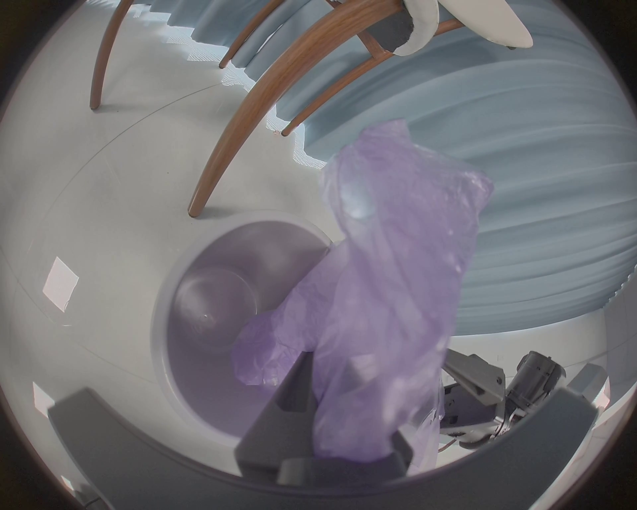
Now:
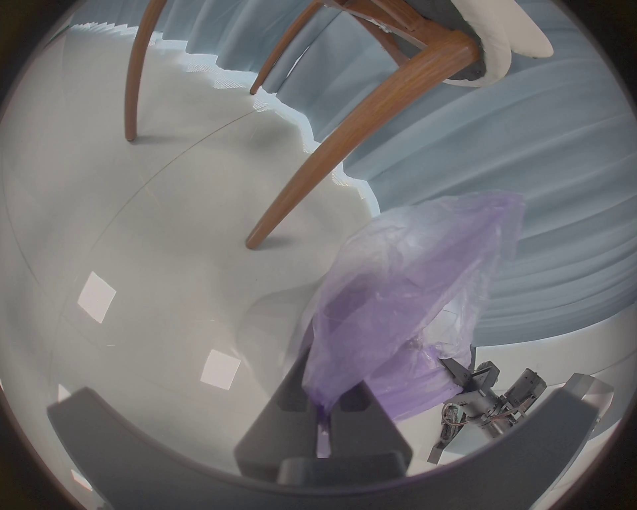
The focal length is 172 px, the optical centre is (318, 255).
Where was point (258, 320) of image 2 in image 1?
[197, 291]
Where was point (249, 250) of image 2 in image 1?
[191, 219]
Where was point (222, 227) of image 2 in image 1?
[167, 193]
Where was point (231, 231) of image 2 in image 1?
[176, 197]
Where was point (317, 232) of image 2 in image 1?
[268, 207]
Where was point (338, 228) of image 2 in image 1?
[293, 205]
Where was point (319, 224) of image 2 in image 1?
[272, 198]
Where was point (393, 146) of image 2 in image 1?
[356, 127]
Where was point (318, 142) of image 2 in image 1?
[281, 119]
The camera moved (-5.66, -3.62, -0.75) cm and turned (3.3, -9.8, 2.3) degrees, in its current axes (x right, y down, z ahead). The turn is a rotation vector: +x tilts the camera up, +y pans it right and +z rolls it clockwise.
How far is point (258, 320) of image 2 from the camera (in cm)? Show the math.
Same point in image 1: (197, 291)
Lens distortion: too large to triangulate
Estimated depth: about 32.1 cm
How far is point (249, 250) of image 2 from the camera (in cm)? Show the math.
Same point in image 1: (191, 219)
Lens distortion: too large to triangulate
Estimated depth: about 34.2 cm
